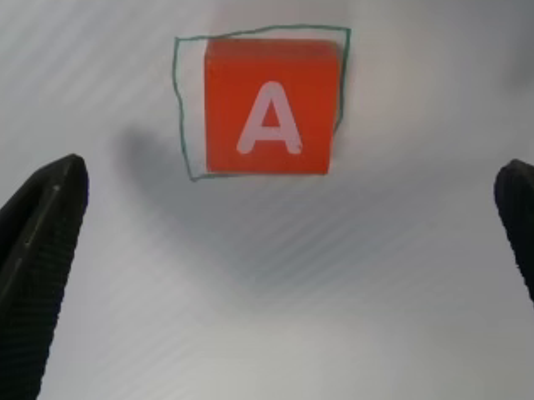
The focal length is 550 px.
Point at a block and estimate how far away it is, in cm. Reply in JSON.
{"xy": [266, 105], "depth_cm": 12.4}
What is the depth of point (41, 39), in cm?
13.1
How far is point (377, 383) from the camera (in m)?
0.195
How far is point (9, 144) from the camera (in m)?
0.145
